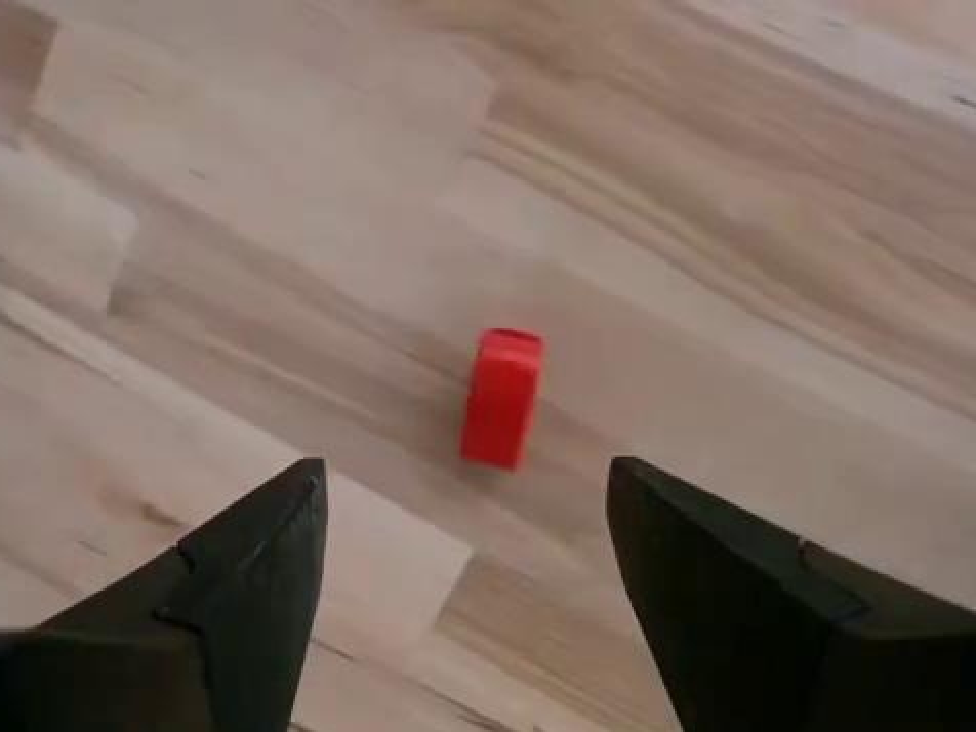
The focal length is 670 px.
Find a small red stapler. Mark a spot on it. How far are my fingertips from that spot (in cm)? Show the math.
Where the fingertips would meet: pixel (478, 483), depth ~ 10.9 cm
Small red stapler: pixel (501, 396), depth ~ 18.0 cm
Forward = object depth - fingertip depth = 18.0 - 10.9 = 7.1 cm
Right of the fingertips ~ 1.3 cm
Down from the fingertips ~ -1.1 cm
Distance = sqrt(forward**2 + right**2 + down**2) = sqrt(7.1**2 + 1.3**2 + (-1.1)**2) = 7.3 cm
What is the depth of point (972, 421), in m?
0.178
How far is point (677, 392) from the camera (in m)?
0.192
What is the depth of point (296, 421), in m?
0.216
